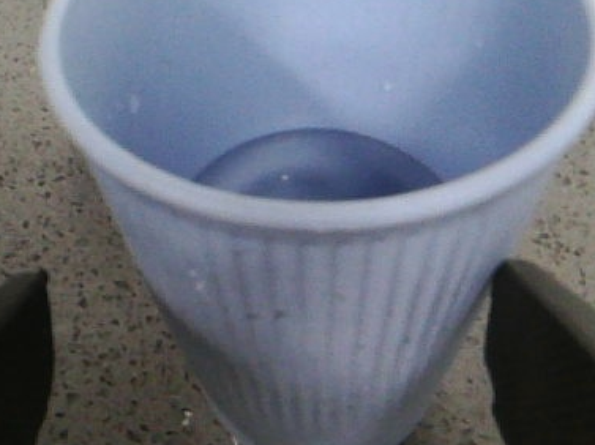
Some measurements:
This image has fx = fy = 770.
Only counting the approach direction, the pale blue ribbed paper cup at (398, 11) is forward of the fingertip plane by 41 mm.
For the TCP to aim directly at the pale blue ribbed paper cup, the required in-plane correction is 23 mm right and 38 mm up.
